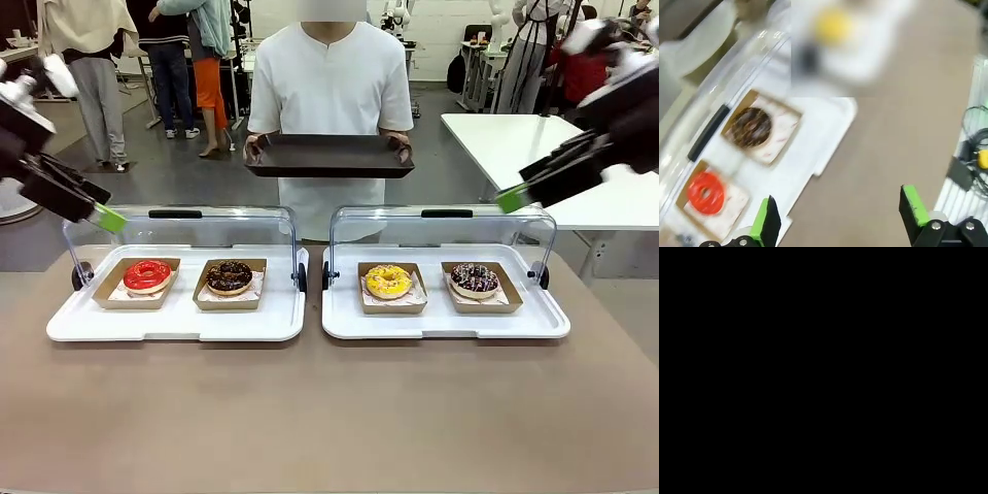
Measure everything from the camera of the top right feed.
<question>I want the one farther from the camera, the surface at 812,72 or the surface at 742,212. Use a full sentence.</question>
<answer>Given the surface at 812,72 and the surface at 742,212, the farther one from the lens is the surface at 812,72.</answer>
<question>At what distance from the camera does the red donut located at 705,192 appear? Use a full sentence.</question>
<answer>The red donut located at 705,192 appears at a camera distance of 40.5 cm.</answer>
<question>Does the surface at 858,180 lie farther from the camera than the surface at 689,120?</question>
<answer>Yep</answer>
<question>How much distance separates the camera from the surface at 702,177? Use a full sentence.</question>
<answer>The range from the camera to the surface at 702,177 is 41.8 cm.</answer>
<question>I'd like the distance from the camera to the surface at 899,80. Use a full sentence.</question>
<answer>The depth of the surface at 899,80 is 52.9 cm.</answer>
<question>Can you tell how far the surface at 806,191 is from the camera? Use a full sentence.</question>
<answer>The distance from the camera to the surface at 806,191 is 43.8 cm.</answer>
